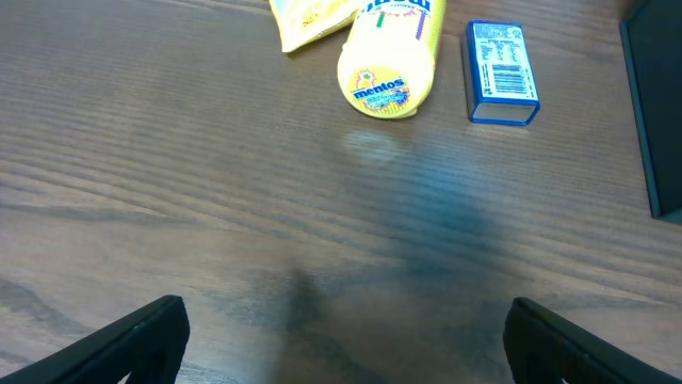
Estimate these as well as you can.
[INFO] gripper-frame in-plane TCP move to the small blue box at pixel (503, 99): Right 4 inches; up 1 inch
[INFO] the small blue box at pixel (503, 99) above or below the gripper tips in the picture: Above
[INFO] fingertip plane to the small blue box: 6 inches
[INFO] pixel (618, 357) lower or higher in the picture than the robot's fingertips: Lower
